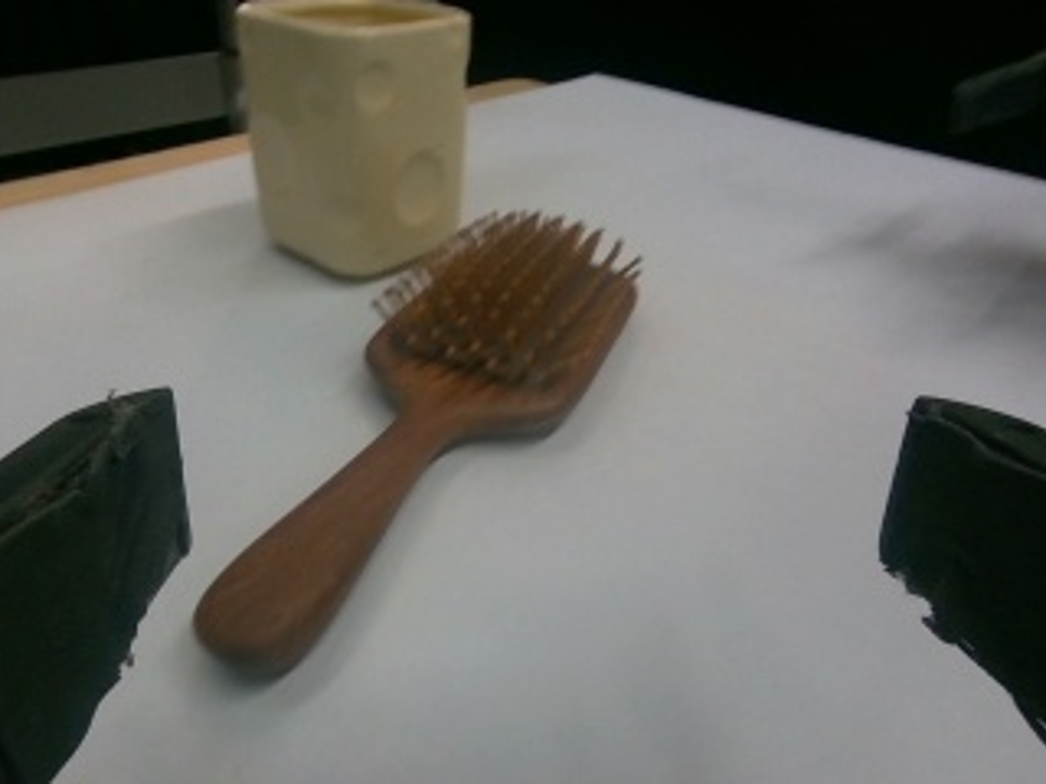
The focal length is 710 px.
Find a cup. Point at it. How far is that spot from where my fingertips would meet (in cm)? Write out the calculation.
Where the fingertips would meet: at (532, 433), depth: about 11.2 cm
Cup: at (354, 63), depth: about 27.6 cm
Ahead = object depth - fingertip depth = 27.6 - 11.2 = 16.4 cm
Right of the fingertips: about -5.4 cm
Down from the fingertips: about -13.5 cm
Total distance = sqrt(ahead^2 + right^2 + down^2) = sqrt(16.4^2 + (-5.4)^2 + (-13.5)^2) = 21.9 cm
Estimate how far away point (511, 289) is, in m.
0.271
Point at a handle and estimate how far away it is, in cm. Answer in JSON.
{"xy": [272, 599], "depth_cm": 17.0}
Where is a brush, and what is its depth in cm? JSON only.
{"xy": [505, 315], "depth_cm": 25.9}
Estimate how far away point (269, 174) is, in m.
0.334
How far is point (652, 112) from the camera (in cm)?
60.9
